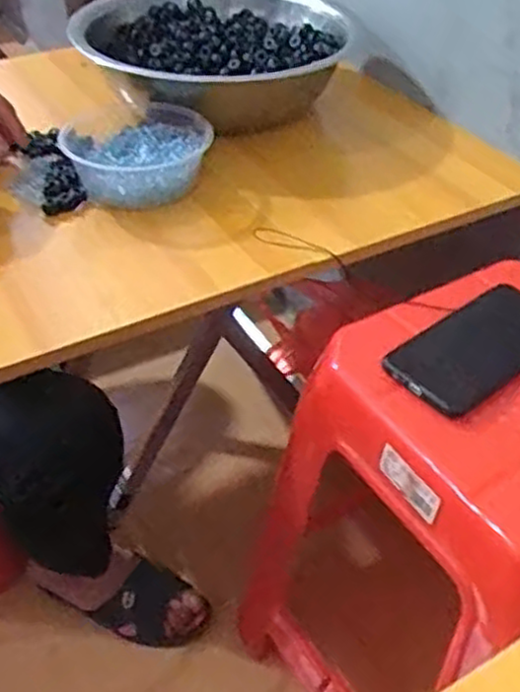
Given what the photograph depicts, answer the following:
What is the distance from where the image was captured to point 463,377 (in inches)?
23.31

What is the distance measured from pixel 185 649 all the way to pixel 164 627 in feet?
0.13

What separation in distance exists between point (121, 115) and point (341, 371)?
42.2 centimetres

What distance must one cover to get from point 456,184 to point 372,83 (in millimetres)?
205

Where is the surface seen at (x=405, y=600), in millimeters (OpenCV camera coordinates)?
(203, 356, 1065)

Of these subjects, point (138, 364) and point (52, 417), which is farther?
point (138, 364)

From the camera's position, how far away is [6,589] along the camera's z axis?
96.7 centimetres

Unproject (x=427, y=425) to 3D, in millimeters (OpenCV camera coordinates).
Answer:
(127, 60, 573)

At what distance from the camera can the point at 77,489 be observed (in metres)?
0.91

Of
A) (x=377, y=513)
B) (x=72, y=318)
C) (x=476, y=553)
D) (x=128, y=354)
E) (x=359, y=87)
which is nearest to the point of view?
(x=476, y=553)

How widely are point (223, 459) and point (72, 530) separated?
11.97 inches

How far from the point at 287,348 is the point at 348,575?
328 millimetres

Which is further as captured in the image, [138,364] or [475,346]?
[138,364]

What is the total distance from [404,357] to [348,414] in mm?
65

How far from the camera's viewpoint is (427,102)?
907 millimetres

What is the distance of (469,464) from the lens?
0.55 meters

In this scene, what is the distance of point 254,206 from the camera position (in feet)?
2.43

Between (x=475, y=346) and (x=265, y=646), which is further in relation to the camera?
(x=265, y=646)

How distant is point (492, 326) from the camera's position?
631 mm

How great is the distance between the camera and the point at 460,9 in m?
0.83

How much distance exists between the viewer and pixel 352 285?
1.08m

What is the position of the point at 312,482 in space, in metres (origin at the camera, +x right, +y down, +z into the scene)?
(0.047, 0.122, 0.677)

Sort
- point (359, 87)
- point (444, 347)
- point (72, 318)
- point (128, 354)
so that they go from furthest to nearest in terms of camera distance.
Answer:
1. point (128, 354)
2. point (359, 87)
3. point (72, 318)
4. point (444, 347)
